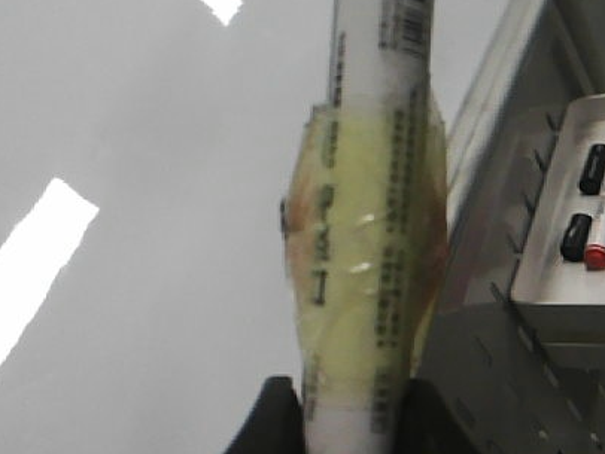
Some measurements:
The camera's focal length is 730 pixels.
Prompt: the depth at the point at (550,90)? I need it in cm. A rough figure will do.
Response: 54cm

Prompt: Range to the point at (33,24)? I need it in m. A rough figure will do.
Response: 0.34m

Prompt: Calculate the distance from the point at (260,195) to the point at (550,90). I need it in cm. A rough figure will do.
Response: 32cm

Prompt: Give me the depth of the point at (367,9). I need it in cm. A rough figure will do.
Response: 9cm

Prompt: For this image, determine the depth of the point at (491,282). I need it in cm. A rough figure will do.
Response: 43cm

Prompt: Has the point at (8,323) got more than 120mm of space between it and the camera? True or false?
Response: true

